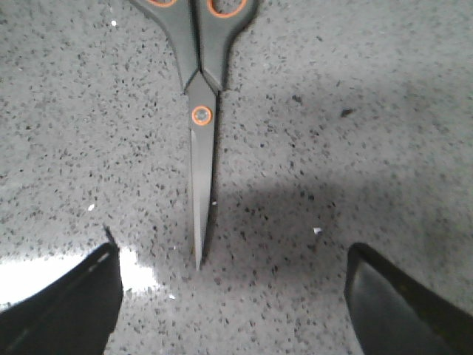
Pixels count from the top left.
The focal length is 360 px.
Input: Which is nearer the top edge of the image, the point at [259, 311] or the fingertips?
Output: the fingertips
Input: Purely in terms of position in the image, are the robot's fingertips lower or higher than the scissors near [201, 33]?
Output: lower
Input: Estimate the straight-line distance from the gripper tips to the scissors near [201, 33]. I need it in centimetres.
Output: 13.6 cm
